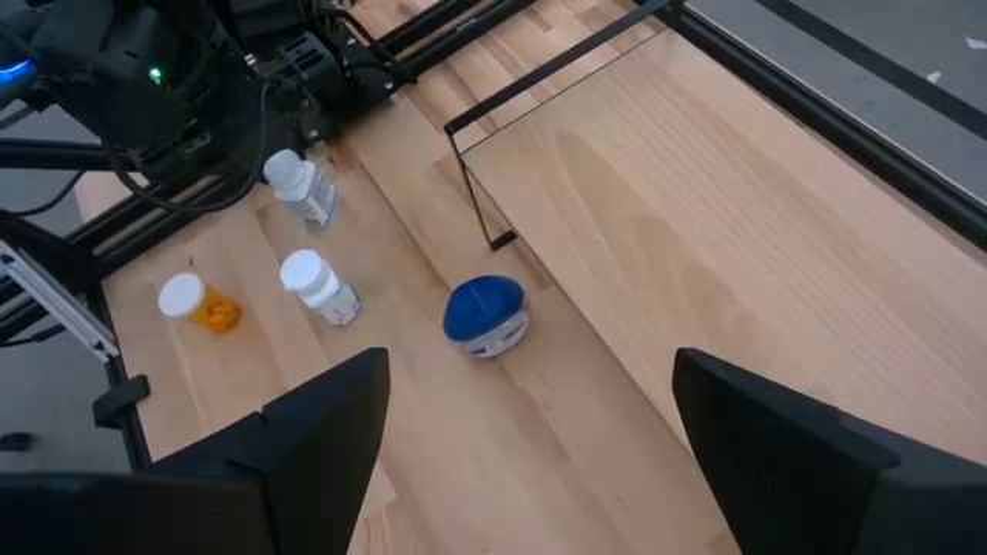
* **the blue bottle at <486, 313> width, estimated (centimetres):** 7.4
